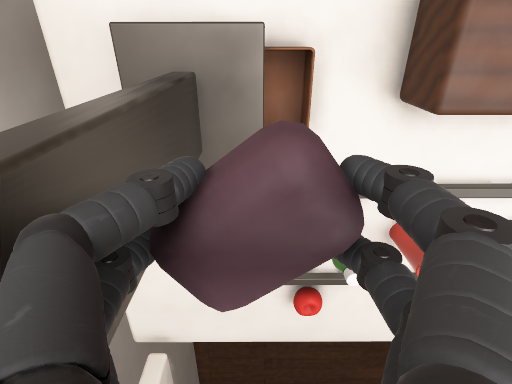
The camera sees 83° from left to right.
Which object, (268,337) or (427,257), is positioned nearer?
(427,257)

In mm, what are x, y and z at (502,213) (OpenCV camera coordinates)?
(427, 37, 502)

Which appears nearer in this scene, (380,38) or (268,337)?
(380,38)

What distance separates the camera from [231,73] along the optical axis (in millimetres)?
336

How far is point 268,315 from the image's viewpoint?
0.62 metres

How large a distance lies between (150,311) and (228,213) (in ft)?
1.96

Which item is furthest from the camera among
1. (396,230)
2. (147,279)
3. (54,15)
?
(147,279)

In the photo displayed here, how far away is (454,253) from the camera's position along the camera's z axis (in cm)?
6.3

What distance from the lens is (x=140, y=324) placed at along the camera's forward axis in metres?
0.63

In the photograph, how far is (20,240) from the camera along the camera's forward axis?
0.237 feet

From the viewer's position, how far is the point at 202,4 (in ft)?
1.18

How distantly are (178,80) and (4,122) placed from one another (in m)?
0.44

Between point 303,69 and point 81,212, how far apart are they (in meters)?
0.37

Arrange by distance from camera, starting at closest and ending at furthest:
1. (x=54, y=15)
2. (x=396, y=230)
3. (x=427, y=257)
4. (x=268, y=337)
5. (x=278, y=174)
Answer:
(x=427, y=257) → (x=278, y=174) → (x=54, y=15) → (x=396, y=230) → (x=268, y=337)

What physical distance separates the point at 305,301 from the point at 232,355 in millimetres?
1863

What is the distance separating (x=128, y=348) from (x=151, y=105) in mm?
1071

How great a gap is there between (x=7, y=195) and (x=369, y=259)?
0.12 meters

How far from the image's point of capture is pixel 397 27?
372 millimetres

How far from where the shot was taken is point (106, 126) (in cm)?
13.4

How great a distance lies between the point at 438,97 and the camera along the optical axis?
12.61 inches

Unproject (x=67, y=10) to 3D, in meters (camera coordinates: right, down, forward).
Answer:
(-0.236, -0.227, 0.363)

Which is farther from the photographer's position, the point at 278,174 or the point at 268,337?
the point at 268,337

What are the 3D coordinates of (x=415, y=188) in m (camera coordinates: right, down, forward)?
(0.051, -0.001, 0.093)
